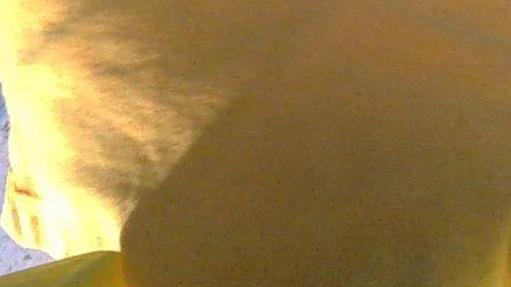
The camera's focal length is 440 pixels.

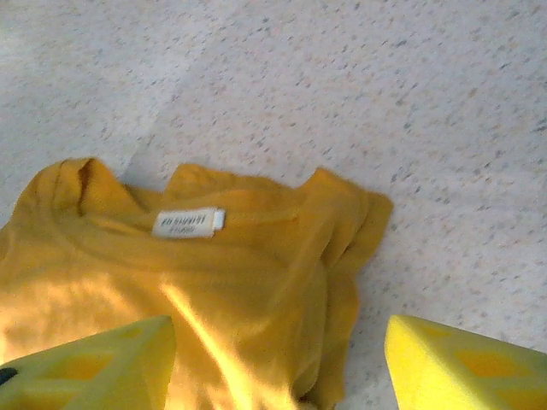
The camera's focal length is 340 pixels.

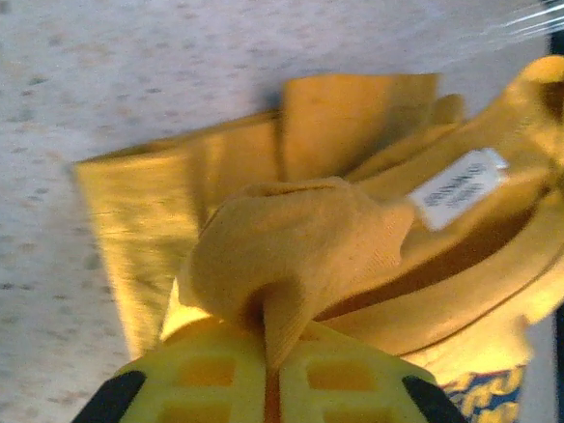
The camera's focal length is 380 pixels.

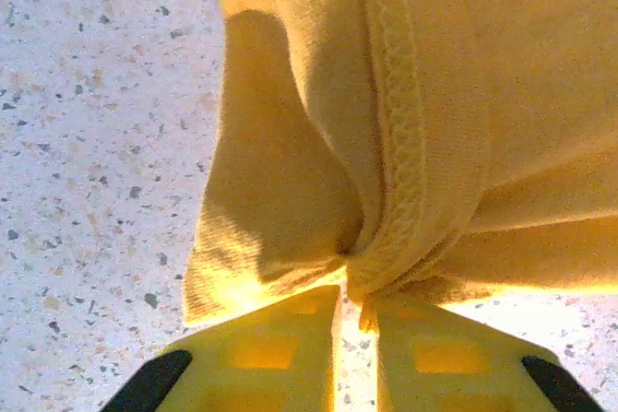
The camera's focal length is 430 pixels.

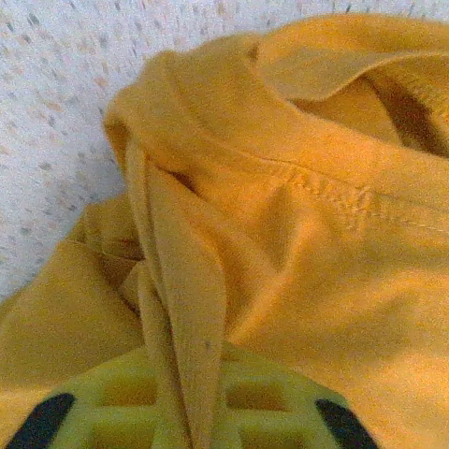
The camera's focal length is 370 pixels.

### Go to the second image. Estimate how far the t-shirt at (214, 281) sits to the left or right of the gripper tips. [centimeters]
Best guess: 2.9 cm to the left.

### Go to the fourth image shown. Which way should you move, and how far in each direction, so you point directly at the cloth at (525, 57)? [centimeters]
The move is 3.7 cm to the right and 4.9 cm up.

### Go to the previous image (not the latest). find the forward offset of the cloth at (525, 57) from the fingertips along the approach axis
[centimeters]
Looks like 2.6 cm.

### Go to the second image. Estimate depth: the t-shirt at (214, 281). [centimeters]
Estimated at 15.1 cm.

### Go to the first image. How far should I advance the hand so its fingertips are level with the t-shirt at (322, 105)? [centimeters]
1.4 cm ahead.

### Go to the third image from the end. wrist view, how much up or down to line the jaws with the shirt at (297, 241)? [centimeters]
The shirt at (297, 241) is 2.5 cm up.

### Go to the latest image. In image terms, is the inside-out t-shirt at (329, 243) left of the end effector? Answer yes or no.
no

